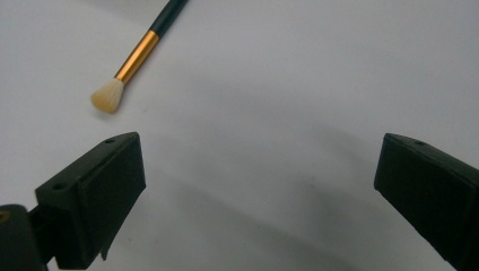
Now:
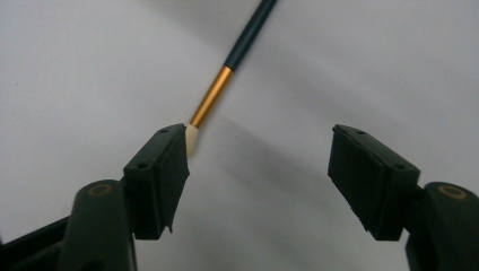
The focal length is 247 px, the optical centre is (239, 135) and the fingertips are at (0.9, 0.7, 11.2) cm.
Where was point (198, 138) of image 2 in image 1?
[123, 92]
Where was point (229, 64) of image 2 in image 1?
[154, 27]
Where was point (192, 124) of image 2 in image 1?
[117, 78]
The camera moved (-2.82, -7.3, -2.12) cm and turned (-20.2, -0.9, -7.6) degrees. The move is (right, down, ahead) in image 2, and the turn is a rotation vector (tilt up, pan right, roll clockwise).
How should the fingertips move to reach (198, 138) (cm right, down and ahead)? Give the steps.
Same point in image 1: (123, 92)
Lens distortion: small
Without the rotation = (123, 92) rotated by (20.2, 0.9, 7.6) degrees = (125, -25)
Disparity in y = -25 - 138 = -163 px
Pixels from centre = -25 - 135 = -160 px
Depth = (focal length × move down - pixels from centre × move ahead) / disparity = (247 × (-7.3) - (-160) × (-2.12)) / (-163) = (-1803.1 - 339.2) / (-163) = -2142.3 / (-163) = 13.1 cm
Right of the camera = (x - centre x) × depth / focal length = (198 - 239) × 13.1 / 247 = -2.2 cm
Down from the camera = (y - centre y) × depth / focal length = (138 - 135) × 13.1 / 247 = 0.2 cm
From the fingertips = (right, down, depth) - fingertips = (-2.2, 0.2, 13.1) - (0.9, 0.7, 11.2) = (-3.1, -0.5, 1.9) cm
Is that point where the fingertips would close? no
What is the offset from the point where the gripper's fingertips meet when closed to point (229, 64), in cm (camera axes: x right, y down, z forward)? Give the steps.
Same point in image 1: (154, 27)
Lens distortion: small
Without the rotation = (154, 27) rotated by (20.2, 0.9, 7.6) degrees = (161, -115)
Disparity in y = -115 - 64 = -179 px
Pixels from centre = -115 - 135 = -250 px
Depth = (focal length × move down - pixels from centre × move ahead) / disparity = (247 × (-7.3) - (-250) × (-2.12)) / (-179) = (-1803.1 - 530) / (-179) = -2333.1 / (-179) = 13.0 cm
Right of the camera = (x - centre x) × depth / focal length = (229 - 239) × 13.0 / 247 = -0.5 cm
Down from the camera = (y - centre y) × depth / focal length = (64 - 135) × 13.0 / 247 = -3.7 cm
From the fingertips = (right, down, depth) - fingertips = (-0.5, -3.7, 13.0) - (0.9, 0.7, 11.2) = (-1.4, -4.4, 1.8) cm
Is that point where the fingertips would close? no
